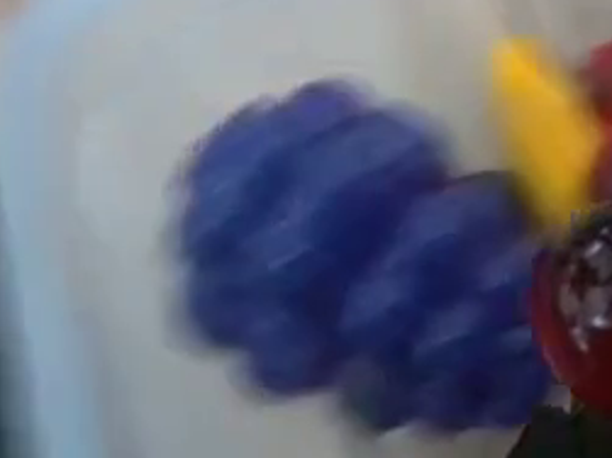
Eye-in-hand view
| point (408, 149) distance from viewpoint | 108 mm. |
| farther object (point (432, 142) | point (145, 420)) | Point (145, 420). |
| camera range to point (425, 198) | 106 mm. |
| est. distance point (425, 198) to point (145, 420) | 83 mm. |
